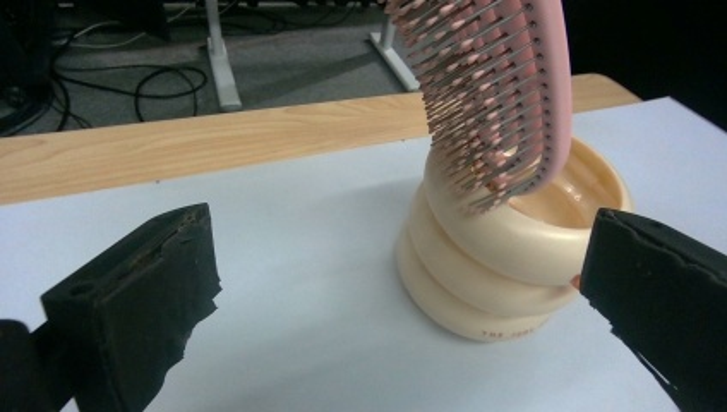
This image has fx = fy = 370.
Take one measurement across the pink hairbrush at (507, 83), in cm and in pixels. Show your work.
Physical size ≈ 5.1 cm
Edge pixels: (426, 109), (568, 65)
Apparent size = √((568 − 426)² + (109 − 65)²) = 149 px
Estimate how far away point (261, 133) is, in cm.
34.4
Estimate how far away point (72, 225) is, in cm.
22.9
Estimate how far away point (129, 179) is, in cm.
28.6
